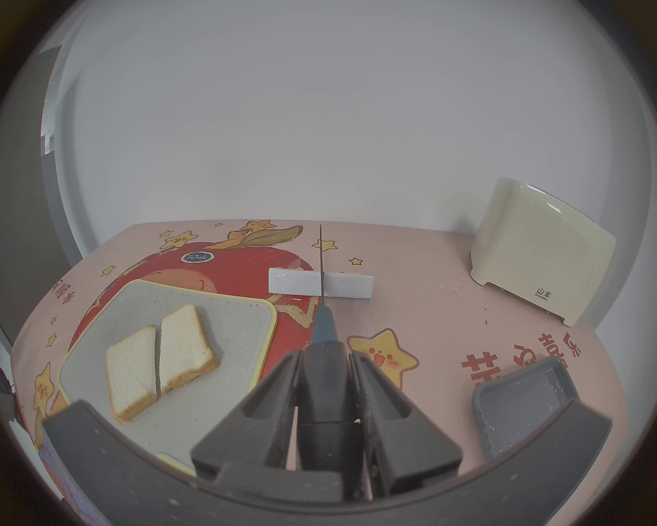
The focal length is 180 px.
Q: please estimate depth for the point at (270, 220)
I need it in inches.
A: approx. 14 in
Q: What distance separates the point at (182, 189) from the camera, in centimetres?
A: approx. 33 cm
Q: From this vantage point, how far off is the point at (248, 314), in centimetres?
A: approx. 16 cm
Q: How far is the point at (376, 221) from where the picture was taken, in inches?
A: approx. 14 in
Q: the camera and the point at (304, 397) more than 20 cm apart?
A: no
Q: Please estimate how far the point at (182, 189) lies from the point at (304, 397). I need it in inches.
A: approx. 19 in
